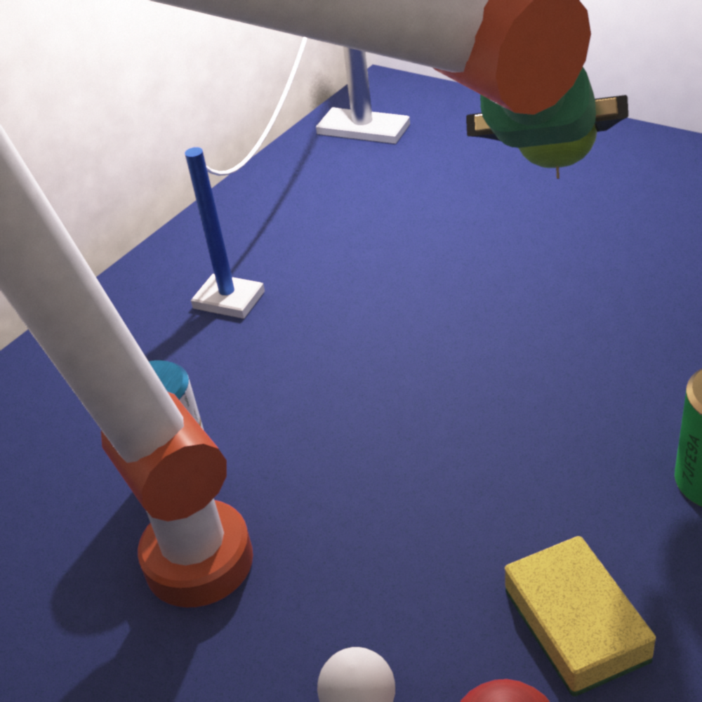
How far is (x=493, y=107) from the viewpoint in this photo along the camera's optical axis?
0.753 metres

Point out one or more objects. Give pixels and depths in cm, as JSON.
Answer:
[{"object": "sponge", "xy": [578, 616], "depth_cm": 77.6}]

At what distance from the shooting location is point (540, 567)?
0.813 m

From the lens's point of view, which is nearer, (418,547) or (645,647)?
(645,647)

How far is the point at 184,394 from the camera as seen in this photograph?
885 mm

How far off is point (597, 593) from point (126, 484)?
44.3 centimetres

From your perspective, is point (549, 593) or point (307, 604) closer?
point (549, 593)

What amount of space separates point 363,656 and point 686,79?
0.883 metres

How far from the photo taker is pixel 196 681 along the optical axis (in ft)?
2.651

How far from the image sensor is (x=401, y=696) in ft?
2.557

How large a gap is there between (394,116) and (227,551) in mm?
758

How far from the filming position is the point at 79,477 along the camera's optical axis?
38.90 inches

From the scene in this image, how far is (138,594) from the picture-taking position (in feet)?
2.879

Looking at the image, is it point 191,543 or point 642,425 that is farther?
point 642,425

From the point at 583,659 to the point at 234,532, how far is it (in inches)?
11.80

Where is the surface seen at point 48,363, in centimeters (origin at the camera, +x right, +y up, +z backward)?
(-32.7, -1.4, -112.2)

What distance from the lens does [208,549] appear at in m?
0.849

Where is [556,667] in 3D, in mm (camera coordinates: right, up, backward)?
(154, -237, -777)
